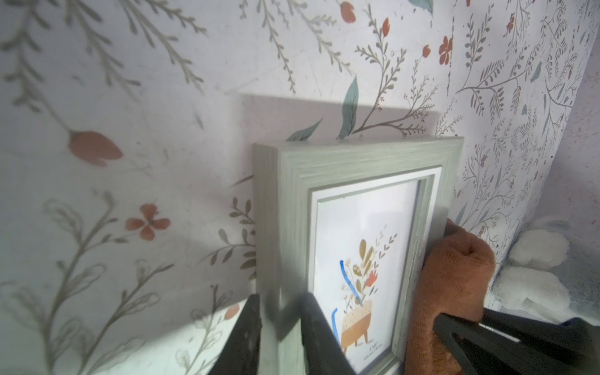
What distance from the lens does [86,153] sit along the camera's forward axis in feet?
0.20

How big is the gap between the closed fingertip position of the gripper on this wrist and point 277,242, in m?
0.03

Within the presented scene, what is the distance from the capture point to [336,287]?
12.1cm

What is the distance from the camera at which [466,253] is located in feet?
0.50

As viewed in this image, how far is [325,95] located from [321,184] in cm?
4.1

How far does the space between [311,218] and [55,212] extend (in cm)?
8.2

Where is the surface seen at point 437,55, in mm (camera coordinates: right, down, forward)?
(101, -81, 139)

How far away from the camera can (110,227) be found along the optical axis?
6.8 cm

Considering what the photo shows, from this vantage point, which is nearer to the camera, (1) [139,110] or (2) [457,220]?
(1) [139,110]

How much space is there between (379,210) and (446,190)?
2.47 inches

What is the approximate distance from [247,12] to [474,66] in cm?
19.4

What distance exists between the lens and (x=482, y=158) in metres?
0.22

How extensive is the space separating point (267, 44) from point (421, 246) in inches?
6.22

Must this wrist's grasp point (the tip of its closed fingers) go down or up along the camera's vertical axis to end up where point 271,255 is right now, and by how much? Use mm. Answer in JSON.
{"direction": "up", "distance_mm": 24}

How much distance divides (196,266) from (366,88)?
114mm

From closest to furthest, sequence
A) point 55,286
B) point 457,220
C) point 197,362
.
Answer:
point 55,286 < point 197,362 < point 457,220

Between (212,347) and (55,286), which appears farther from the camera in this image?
(212,347)

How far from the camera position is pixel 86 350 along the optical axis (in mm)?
72

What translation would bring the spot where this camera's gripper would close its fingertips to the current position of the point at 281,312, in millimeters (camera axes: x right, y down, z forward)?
(-2, -1, -9)

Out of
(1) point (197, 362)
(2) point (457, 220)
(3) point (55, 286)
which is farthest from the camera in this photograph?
(2) point (457, 220)

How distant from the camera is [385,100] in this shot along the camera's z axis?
0.12 m

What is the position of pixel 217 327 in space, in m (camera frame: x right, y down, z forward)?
(-0.031, 0.060, 0.095)

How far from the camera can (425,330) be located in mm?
163

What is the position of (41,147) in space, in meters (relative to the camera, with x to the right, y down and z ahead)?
(-0.066, -0.010, 0.057)

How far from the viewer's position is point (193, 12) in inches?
2.62

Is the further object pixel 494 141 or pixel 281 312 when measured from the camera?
pixel 494 141

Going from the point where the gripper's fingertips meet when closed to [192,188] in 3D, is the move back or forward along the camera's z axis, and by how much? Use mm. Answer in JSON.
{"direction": "back", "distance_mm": 18}
